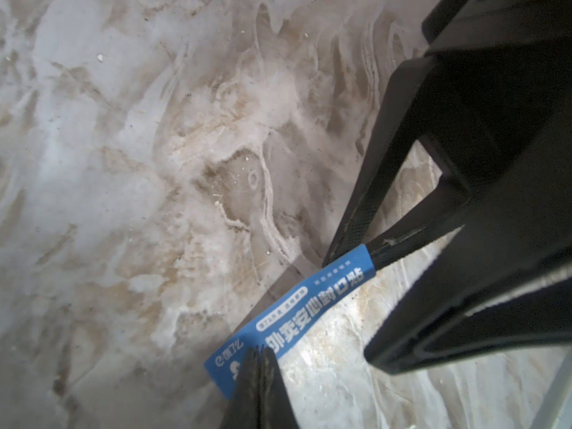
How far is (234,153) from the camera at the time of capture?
12.0 cm

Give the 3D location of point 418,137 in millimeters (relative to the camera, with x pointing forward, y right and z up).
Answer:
(88, 45, 24)

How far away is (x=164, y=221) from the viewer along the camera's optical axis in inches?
3.98

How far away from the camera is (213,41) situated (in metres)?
0.133

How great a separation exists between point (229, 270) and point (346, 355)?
2.57 inches

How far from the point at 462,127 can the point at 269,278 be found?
3.51 inches

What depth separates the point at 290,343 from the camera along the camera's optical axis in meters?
0.099

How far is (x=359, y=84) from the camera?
15.8cm

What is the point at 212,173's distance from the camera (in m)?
0.114

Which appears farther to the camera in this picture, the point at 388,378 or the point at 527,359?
the point at 527,359

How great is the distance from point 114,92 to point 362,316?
156 millimetres

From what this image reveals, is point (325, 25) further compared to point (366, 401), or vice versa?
point (325, 25)

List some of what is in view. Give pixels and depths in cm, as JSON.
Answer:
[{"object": "blue label", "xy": [297, 319], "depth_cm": 9.8}]

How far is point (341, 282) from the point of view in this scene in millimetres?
100

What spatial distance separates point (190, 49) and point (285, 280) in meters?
0.124

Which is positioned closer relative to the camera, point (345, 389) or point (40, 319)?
point (40, 319)

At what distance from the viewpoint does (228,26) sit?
13.9cm

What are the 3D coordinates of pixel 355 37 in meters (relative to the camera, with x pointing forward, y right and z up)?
(0.168, 0.045, 0.109)
